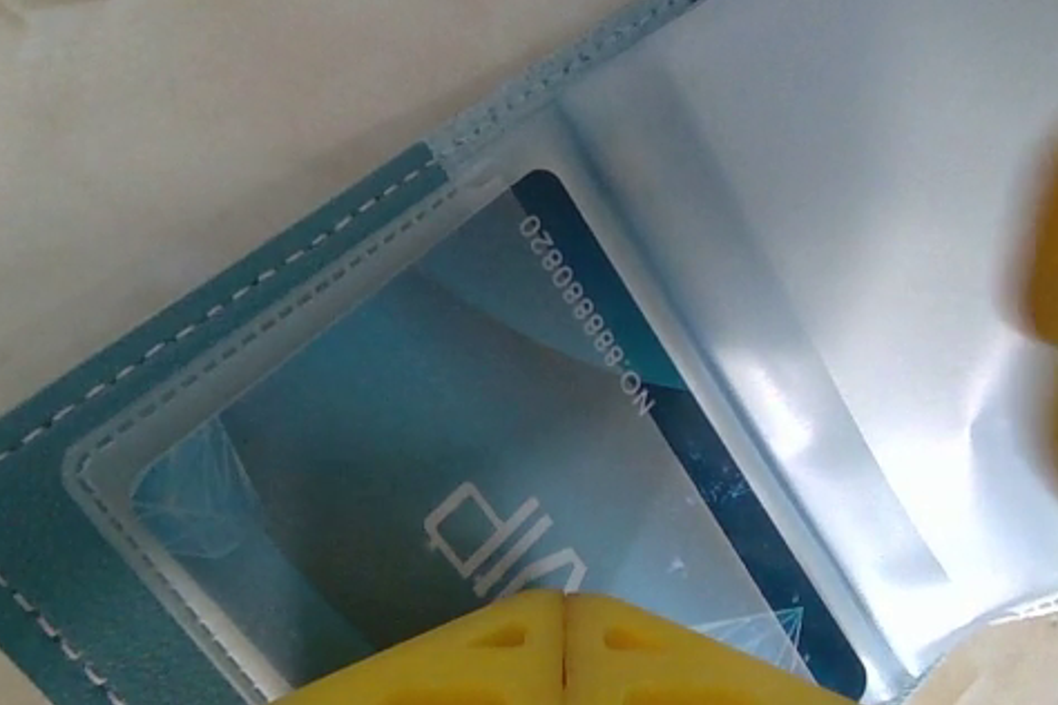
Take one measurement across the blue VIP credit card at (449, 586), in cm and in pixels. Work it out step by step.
True size ≈ 5.4 cm
Endpoints: (295, 684), (707, 426)
Apparent size = √((707 - 295)² + (684 - 426)²) = 486 px
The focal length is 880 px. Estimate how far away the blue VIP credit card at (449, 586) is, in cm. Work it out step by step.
Depth = focal length · true size / apparent size = 880 · 5.4 / 486 = 9.8 cm
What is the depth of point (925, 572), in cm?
12.1
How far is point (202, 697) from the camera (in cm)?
8.2
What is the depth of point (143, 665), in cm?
8.0
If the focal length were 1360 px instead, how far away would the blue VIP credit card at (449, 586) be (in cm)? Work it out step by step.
Depth = focal length · true size / apparent size = 1360 · 5.4 / 486 = 15.1 cm
